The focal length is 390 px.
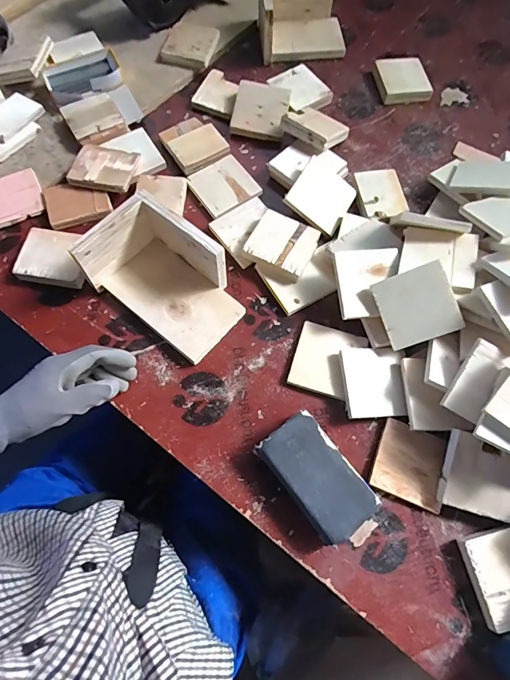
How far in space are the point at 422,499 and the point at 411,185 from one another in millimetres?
474

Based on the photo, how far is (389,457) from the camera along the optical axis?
18.94 inches

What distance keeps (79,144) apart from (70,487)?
512mm

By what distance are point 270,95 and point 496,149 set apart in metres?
0.389

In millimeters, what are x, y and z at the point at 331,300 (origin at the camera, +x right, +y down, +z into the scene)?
(108, -55, 558)

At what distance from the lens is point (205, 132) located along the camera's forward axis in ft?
2.088

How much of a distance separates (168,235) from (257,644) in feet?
2.885

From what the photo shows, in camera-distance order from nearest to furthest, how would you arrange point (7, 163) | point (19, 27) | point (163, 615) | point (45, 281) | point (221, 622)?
point (163, 615) → point (221, 622) → point (45, 281) → point (7, 163) → point (19, 27)

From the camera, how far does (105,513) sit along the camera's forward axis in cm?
47.6

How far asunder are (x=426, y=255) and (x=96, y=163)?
49.8 centimetres

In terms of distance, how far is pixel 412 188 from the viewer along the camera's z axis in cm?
63.4

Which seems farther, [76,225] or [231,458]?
[76,225]

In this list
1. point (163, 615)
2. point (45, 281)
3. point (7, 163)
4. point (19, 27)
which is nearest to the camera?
point (163, 615)

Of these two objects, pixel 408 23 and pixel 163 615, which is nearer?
pixel 163 615

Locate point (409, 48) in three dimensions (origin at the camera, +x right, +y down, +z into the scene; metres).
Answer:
(0.293, -0.552, 0.748)

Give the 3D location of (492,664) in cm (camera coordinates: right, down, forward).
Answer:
(24.4, 33.4, 40.6)

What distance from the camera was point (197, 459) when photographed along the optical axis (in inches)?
18.77

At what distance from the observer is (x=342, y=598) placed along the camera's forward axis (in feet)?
1.419

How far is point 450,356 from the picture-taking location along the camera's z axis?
48.8 centimetres

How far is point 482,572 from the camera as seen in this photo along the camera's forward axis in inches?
16.97

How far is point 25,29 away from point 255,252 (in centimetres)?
64.8

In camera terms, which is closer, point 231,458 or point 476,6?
point 231,458

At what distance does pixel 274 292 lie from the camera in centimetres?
56.1
